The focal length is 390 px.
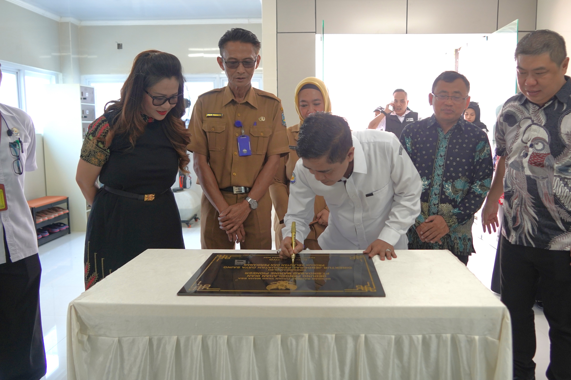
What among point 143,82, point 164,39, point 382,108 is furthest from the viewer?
point 164,39

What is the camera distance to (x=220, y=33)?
6472 mm

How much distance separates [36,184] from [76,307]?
17.6 feet

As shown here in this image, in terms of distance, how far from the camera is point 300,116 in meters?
2.70

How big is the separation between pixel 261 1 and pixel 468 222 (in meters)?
4.43

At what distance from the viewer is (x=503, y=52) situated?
138 inches

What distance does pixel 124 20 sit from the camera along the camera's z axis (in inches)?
255

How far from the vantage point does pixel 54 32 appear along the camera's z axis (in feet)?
20.5

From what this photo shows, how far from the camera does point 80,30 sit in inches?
259

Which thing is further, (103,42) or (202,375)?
(103,42)

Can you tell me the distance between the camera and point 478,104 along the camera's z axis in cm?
408

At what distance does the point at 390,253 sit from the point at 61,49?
6836mm

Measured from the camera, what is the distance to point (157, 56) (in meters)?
1.71

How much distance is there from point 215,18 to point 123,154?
5.37 m

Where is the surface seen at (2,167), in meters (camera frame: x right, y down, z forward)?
(-1.28, -0.11, 1.82)

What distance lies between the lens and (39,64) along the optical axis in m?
5.90

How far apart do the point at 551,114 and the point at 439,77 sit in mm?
541

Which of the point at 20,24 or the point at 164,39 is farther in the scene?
the point at 164,39

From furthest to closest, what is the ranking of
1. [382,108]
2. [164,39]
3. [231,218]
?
1. [164,39]
2. [382,108]
3. [231,218]

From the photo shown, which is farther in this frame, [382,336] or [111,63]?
[111,63]

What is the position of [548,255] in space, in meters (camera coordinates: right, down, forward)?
(1.13, 0.28, 1.65)

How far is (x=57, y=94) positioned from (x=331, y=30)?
3.90 metres

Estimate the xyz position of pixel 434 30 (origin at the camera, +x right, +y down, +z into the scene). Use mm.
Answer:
(1889, -2024, 4855)
